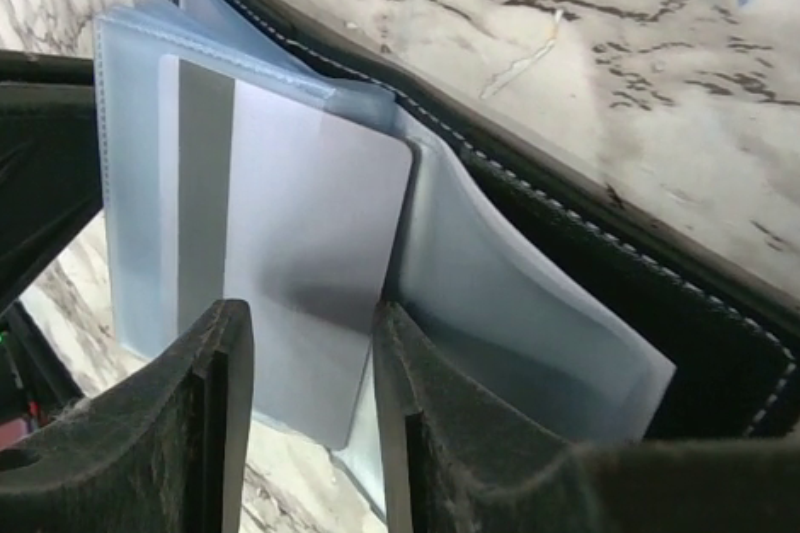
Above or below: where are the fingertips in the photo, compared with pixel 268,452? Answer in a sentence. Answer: The fingertips appear above pixel 268,452 in the photo.
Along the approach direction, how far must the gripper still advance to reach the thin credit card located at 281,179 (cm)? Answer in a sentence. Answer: Counting only the direction the gripper points, the thin credit card located at 281,179 is ahead of the jaw tips by 1.9 cm.
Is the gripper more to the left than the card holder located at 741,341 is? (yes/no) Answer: Yes
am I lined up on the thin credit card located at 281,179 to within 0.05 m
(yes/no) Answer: Yes
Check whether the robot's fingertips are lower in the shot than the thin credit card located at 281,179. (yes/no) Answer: Yes.
